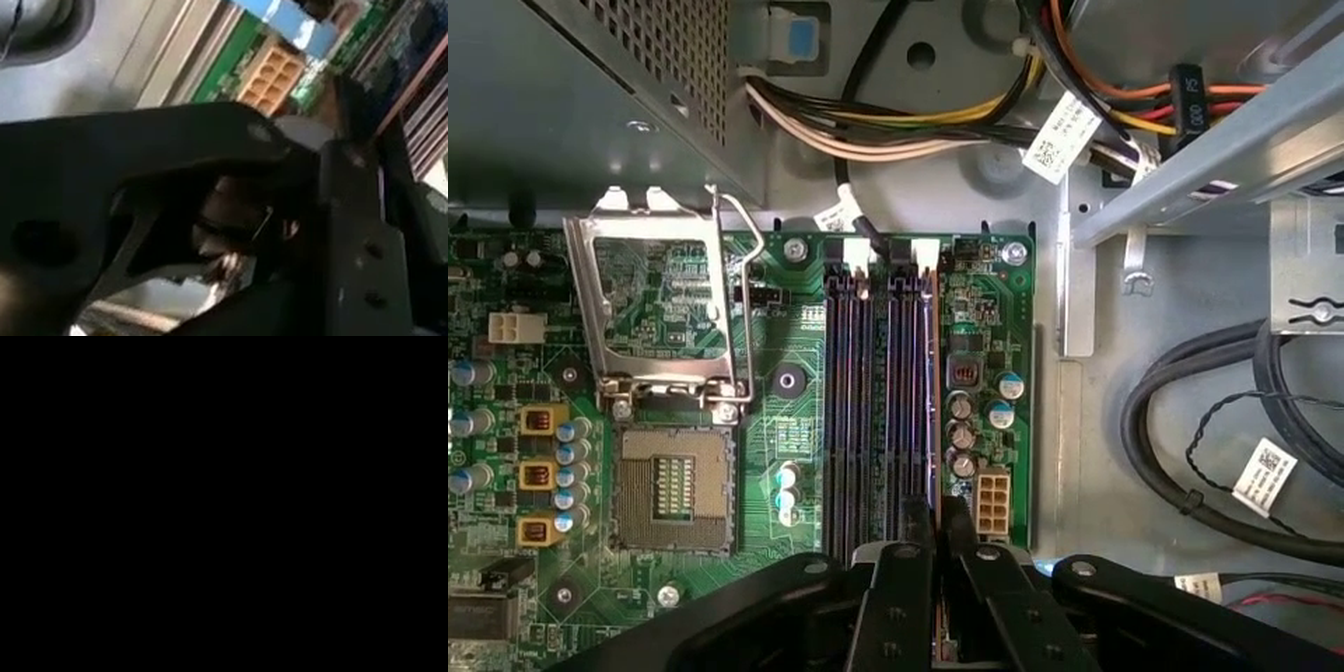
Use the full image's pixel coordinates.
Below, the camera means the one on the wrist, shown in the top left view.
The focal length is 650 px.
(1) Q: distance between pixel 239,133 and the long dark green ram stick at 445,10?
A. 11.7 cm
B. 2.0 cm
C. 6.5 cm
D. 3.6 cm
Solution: C
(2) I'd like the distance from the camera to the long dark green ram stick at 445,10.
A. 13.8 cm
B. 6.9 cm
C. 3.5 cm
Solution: A
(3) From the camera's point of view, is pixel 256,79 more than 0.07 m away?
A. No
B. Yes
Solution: B
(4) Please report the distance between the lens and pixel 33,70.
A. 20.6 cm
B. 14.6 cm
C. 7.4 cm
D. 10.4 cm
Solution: A
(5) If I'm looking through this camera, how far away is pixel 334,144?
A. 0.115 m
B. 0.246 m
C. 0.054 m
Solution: A
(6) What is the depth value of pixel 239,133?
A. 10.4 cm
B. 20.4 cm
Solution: A
